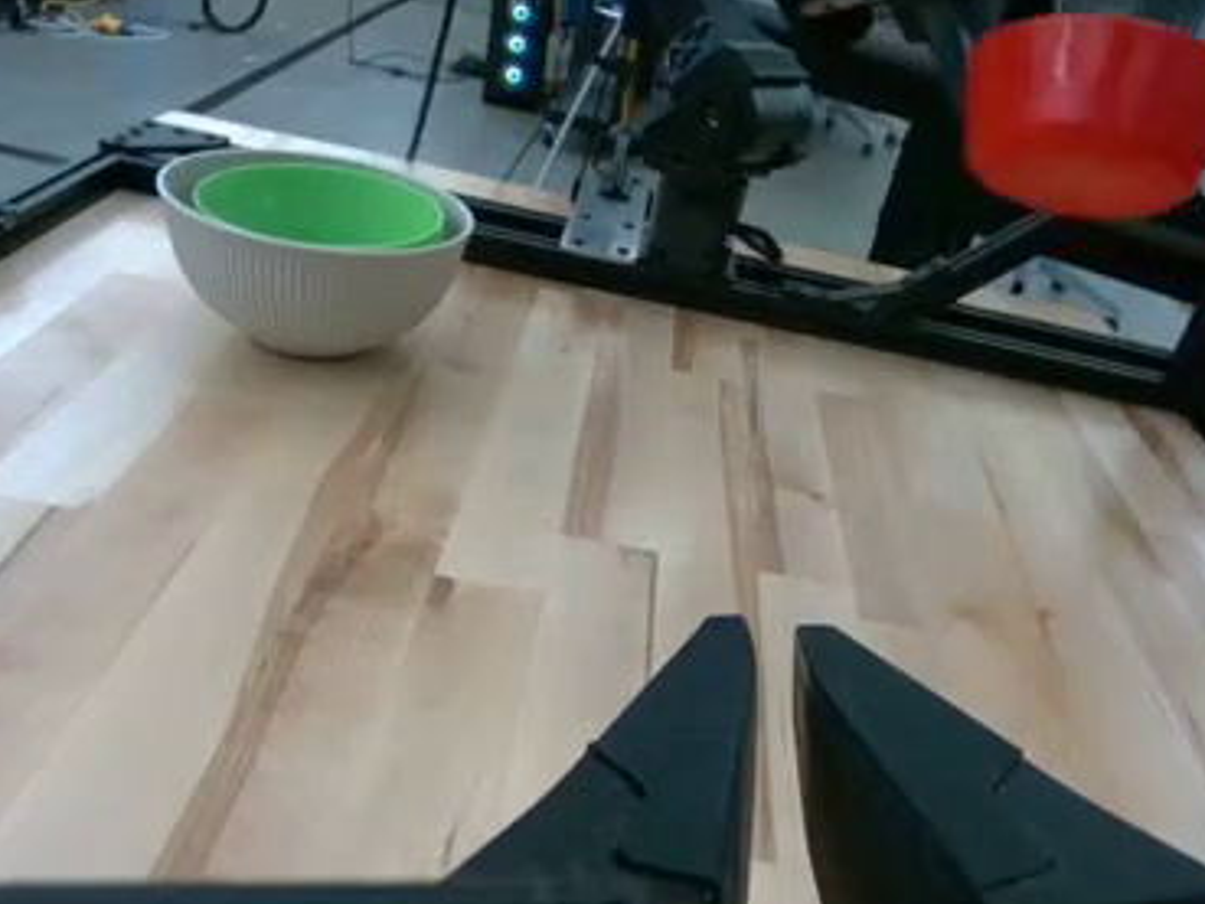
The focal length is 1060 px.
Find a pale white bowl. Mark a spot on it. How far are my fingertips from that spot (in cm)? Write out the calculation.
Where the fingertips would meet: at (776, 666), depth ≈ 11.0 cm
Pale white bowl: at (295, 282), depth ≈ 47.6 cm
Forward = object depth - fingertip depth = 47.6 - 11.0 = 36.6 cm
Right of the fingertips ≈ -18.3 cm
Down from the fingertips ≈ -10.9 cm
Total distance = √(forward² + right² + down²) = √(36.6² + (-18.3)² + (-10.9)²) = 42.3 cm
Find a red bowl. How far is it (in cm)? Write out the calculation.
Location: (1108, 109)
Edges: (1105, 14), (1105, 220)
Span in the image = 220 - 14 = 206 px
Actual span ≈ 8.3 cm
Depth = focal length × actual span / span in the image = 1060 × 8.3 / 206 = 42.7 cm
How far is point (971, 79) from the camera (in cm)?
46.1
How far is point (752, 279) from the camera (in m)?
0.724
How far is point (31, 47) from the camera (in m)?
3.753
